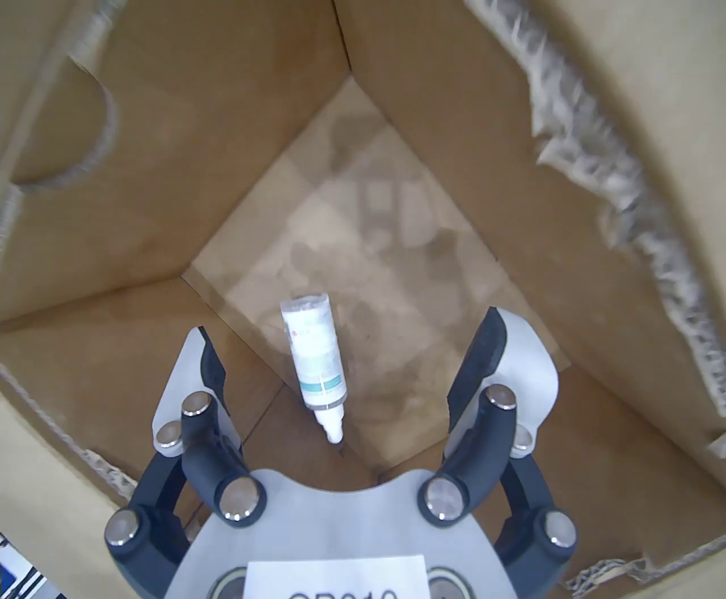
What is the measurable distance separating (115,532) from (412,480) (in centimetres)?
7.9

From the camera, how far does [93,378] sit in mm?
155

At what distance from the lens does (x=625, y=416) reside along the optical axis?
0.577 ft

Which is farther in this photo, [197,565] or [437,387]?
[437,387]

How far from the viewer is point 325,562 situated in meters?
0.063

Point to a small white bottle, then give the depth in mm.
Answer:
(312, 351), 214 mm

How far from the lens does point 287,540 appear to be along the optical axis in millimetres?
64

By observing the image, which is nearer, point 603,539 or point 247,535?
point 247,535

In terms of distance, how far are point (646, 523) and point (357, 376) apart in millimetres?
205

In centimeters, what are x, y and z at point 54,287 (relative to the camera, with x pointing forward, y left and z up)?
(14.3, 16.0, 1.1)

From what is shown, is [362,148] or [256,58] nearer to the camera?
[256,58]

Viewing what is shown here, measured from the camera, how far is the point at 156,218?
162 millimetres

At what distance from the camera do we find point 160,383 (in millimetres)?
183

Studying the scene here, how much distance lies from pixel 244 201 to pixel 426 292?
0.171m

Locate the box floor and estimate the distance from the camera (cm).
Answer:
(397, 271), 23.2 cm

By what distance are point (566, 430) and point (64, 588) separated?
34.7cm

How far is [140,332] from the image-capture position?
0.633 feet

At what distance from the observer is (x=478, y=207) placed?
170mm

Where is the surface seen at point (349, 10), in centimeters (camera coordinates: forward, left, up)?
(11.6, 0.1, 13.5)
